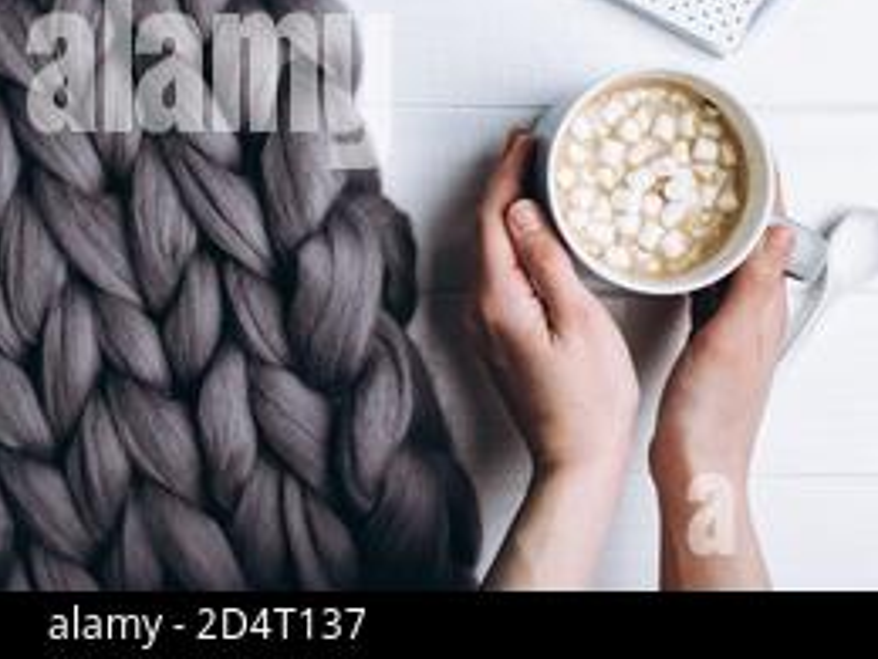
Q: What is the direct line distance between the hot chocolate in mug located at 663,184 and the surface at 494,221?
A: 0.3 feet
Q: Looking at this photo, what's the depth of the surface at 133,451?
A: 3.7 feet
Q: What distance is there between the surface at 133,451 and the surface at 680,234?
A: 1.0 feet
Q: What's the distance to the hot chocolate in mug from the camera position?
A: 4.0 feet
Q: Quick one: depth of the surface at 285,5?
A: 3.8 feet
